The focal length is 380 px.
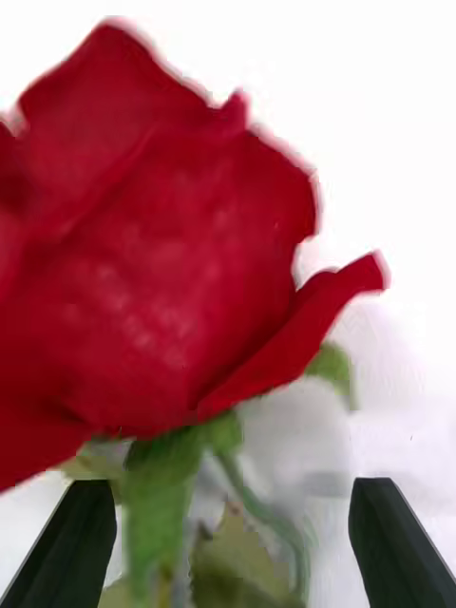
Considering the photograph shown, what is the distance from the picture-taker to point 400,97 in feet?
0.338

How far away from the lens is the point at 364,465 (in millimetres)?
110

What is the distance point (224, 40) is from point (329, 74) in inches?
1.24

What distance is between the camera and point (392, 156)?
0.104 m

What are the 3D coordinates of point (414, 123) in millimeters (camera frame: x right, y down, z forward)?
(53, -51, 103)

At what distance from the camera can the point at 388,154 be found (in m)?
0.104

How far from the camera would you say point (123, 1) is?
0.105 metres

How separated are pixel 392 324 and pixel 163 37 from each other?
0.106 meters

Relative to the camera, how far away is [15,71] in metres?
0.111

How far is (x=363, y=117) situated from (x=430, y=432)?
3.65 inches

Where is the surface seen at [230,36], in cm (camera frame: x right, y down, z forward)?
(0.2, -7.7, 10.6)

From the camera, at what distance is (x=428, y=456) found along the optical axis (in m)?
0.109

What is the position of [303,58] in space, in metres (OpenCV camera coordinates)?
(0.023, -0.070, 0.104)

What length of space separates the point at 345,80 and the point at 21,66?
0.095 m

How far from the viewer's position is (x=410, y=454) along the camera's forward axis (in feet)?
0.358

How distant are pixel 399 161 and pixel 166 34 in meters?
0.076

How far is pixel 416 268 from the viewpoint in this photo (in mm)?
105
